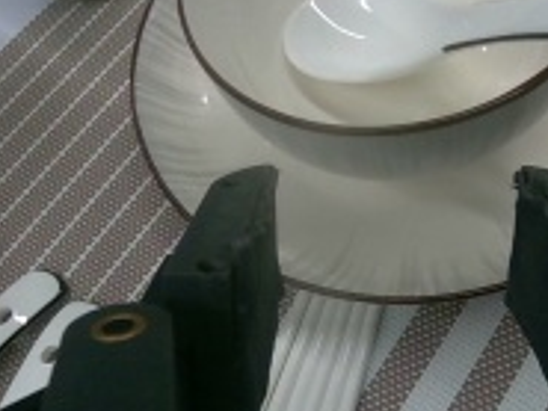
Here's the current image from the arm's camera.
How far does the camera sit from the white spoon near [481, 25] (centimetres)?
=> Roughly 16 cm.
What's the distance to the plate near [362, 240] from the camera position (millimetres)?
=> Looks like 200 mm.
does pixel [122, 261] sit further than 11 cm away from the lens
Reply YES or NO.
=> YES
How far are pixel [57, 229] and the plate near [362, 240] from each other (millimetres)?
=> Estimated: 112 mm.
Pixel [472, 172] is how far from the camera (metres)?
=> Its depth is about 0.20 m.
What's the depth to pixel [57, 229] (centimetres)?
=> That's 24 cm.
